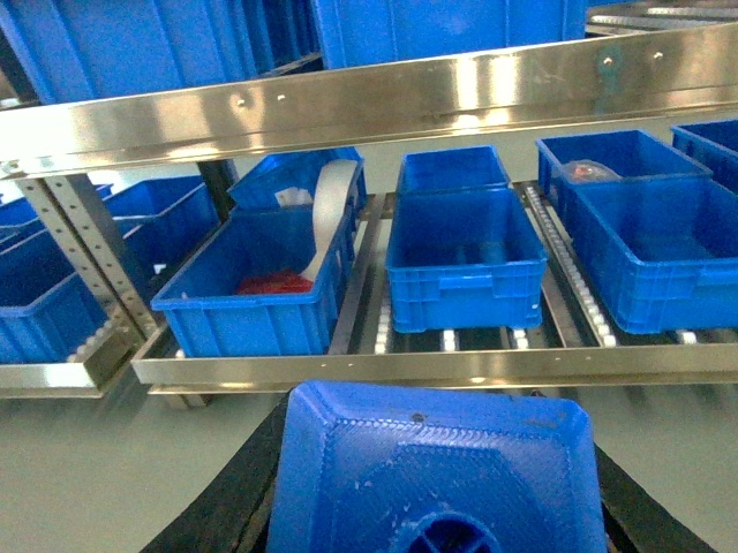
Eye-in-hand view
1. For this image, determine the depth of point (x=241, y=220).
The camera is 1.350 m from point (x=241, y=220).
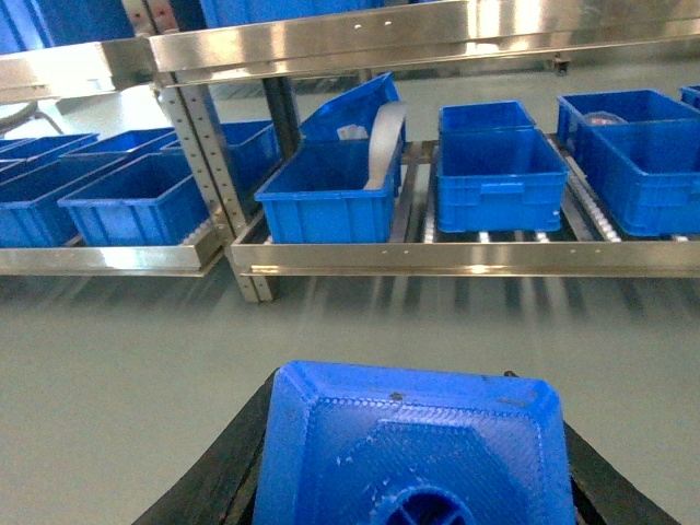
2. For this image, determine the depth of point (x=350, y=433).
The camera is 0.064 m from point (x=350, y=433).
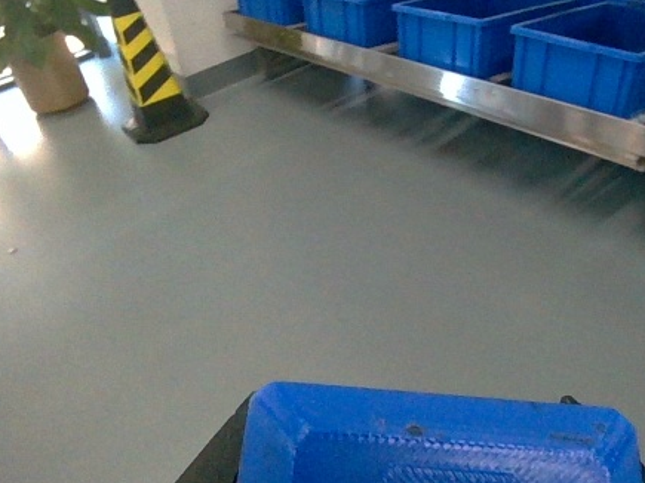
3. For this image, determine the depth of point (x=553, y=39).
The camera is 1.450 m from point (x=553, y=39).
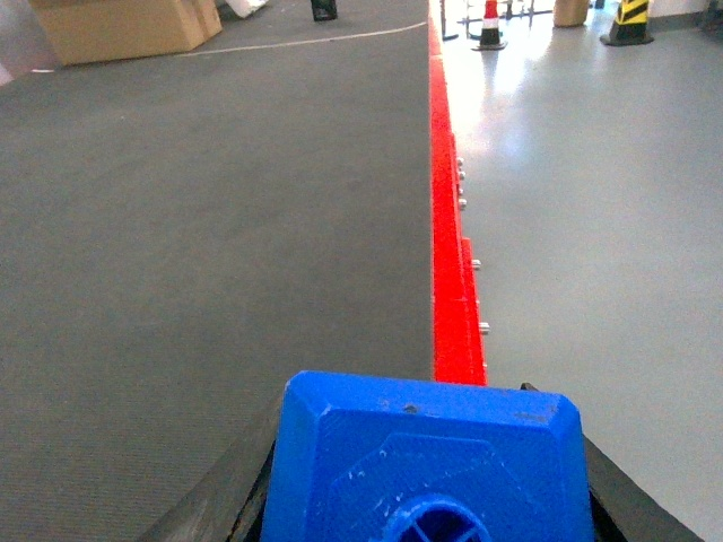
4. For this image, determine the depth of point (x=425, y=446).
The camera is 0.063 m from point (x=425, y=446).
